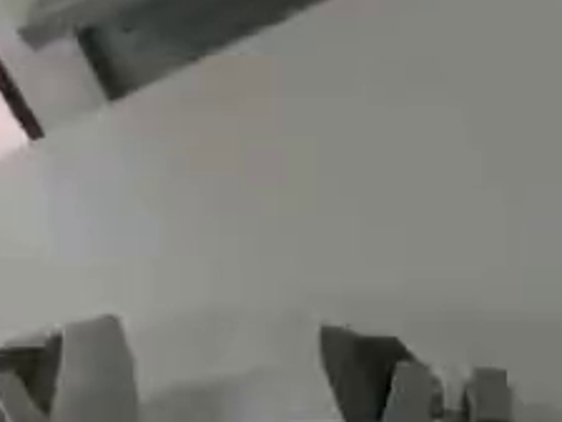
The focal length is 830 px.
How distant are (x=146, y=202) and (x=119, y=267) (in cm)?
4.9

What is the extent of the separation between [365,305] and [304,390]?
0.038m

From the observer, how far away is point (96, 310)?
1.151 feet

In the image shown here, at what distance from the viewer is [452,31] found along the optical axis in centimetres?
41.5

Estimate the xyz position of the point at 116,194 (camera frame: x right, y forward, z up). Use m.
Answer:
(-0.086, 0.426, 0.008)

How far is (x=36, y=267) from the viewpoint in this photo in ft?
1.315

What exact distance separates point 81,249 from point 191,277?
0.081m

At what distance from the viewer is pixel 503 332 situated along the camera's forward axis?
0.840ft

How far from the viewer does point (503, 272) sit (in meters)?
0.275

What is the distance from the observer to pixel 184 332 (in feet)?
1.034

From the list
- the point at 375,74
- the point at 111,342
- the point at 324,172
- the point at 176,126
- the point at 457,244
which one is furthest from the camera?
the point at 176,126

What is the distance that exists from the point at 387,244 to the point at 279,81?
17.0 centimetres

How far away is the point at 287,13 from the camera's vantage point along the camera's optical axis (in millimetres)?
1429

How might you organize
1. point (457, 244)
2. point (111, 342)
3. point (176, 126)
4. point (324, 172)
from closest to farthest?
point (457, 244)
point (111, 342)
point (324, 172)
point (176, 126)

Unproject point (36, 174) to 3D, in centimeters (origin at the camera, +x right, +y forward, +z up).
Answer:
(-14.9, 49.1, 2.2)

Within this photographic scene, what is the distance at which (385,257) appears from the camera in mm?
304

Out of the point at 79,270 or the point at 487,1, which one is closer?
the point at 79,270

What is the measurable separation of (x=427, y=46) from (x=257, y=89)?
0.311 ft

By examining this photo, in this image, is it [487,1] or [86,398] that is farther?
[487,1]

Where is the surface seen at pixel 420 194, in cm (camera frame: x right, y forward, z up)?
(5.2, 32.4, 0.6)

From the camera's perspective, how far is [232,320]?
310 mm

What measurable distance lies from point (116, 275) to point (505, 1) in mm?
229

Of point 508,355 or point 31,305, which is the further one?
point 31,305
